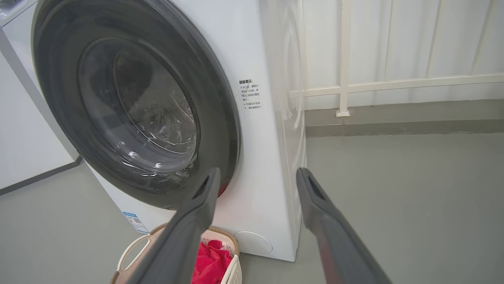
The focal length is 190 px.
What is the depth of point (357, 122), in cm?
103.9
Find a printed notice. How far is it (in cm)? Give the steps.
Location: (249, 87)
Edges: (248, 79), (252, 109)
Apparent size = sqrt((252 - 248)^2 + (109 - 79)^2) = 30 px
Physical size: about 4.6 cm
Depth = focal length * physical size / apparent size = 190 * 4.6 / 30 = 29.1 cm
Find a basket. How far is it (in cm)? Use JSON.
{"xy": [214, 234], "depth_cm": 52.2}
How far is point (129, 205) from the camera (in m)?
0.629
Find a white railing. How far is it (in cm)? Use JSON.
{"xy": [347, 88], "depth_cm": 107.9}
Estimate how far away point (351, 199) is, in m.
0.686
